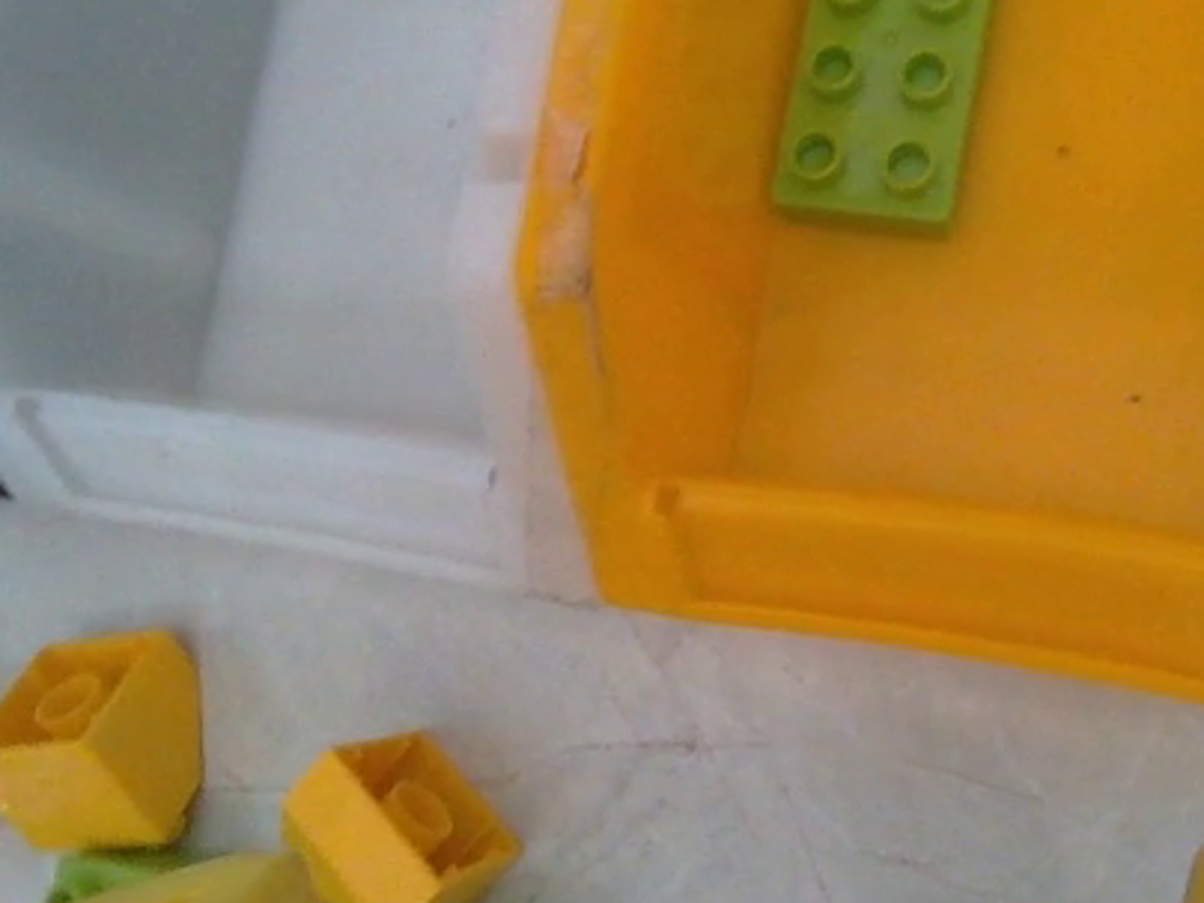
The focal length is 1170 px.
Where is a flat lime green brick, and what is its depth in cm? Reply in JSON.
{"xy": [892, 49], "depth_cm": 20.3}
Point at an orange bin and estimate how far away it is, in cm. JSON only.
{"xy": [984, 573], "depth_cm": 16.1}
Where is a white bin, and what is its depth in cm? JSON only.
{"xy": [147, 49], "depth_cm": 22.1}
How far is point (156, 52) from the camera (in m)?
0.223
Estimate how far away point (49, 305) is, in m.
0.208
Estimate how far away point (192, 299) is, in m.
0.243
